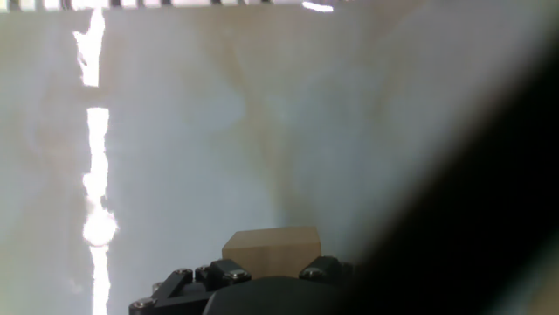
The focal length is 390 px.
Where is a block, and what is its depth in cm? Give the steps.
Position in the image: (272, 252)
Edge pixels: (223, 255), (320, 250)
Apparent size = sqrt((320 - 223)**2 + (255 - 250)**2) = 97 px
Real size ~ 4.5 cm
Distance = focal length * real size / apparent size = 390 * 4.5 / 97 = 18.1 cm
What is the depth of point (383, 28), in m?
0.317
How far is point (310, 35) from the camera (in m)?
0.317
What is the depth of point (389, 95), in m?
0.324
